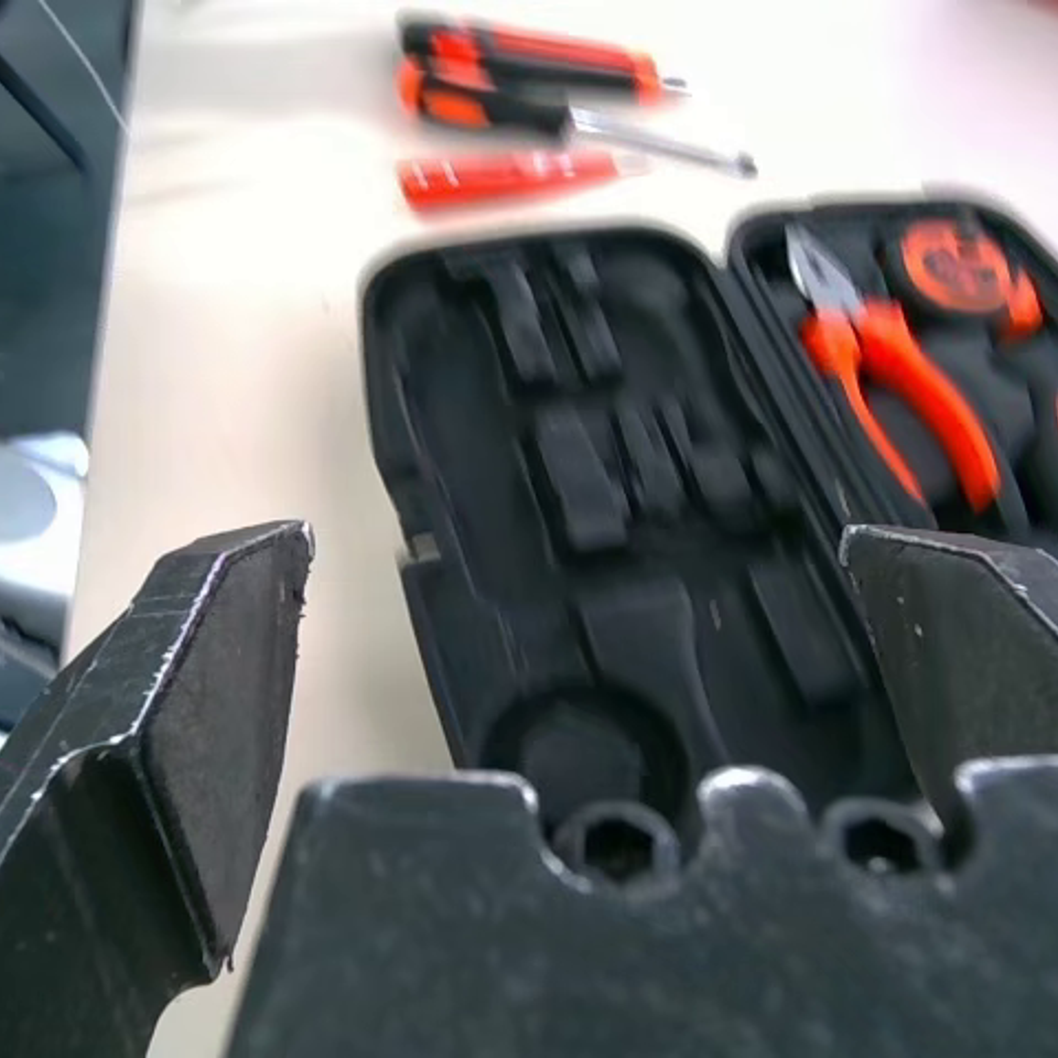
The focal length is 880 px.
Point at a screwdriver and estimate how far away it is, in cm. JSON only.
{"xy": [516, 56], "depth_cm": 44.4}
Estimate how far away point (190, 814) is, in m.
0.064
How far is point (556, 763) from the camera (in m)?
0.240
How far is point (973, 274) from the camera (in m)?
0.353
